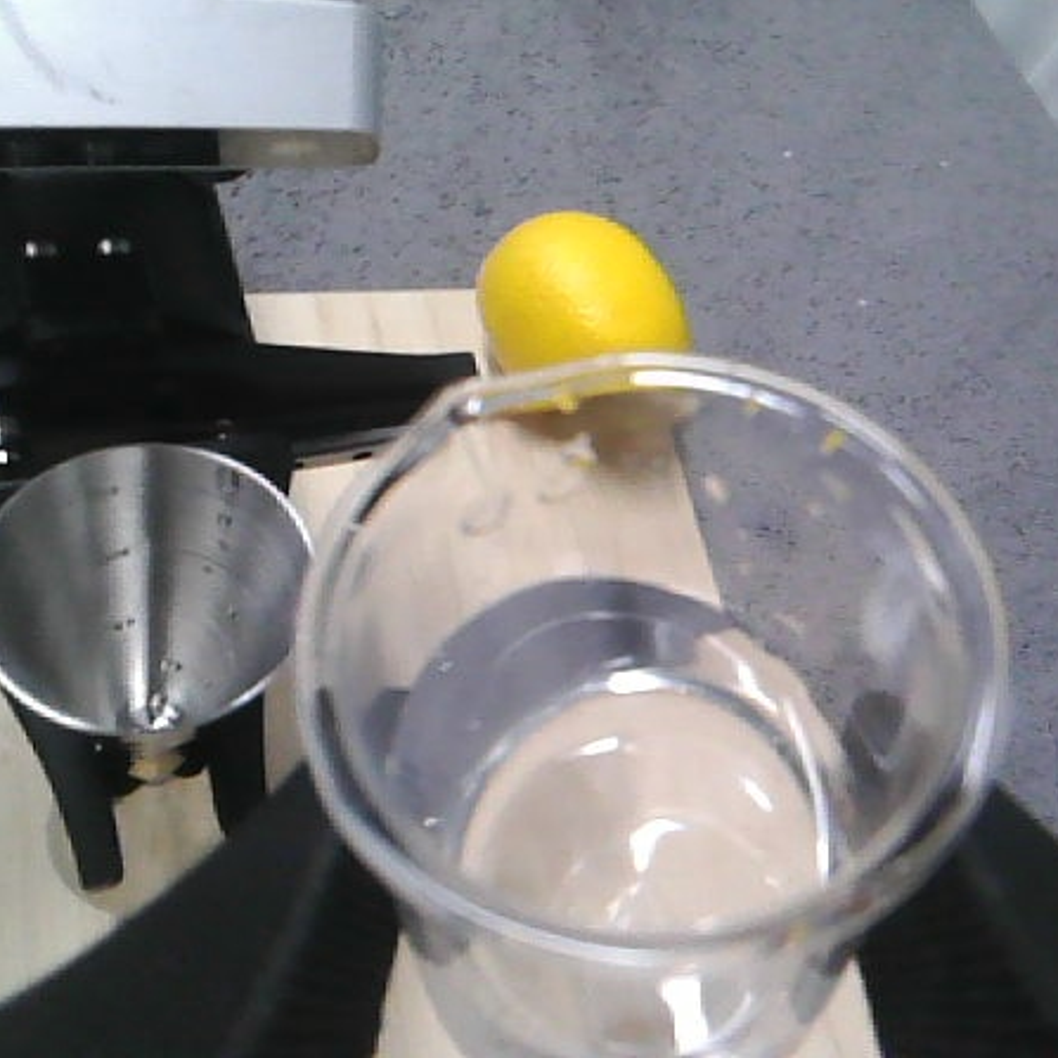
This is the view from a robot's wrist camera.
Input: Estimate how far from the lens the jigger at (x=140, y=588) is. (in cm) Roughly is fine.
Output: 18 cm.
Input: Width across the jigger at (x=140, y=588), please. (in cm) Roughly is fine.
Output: 5 cm.
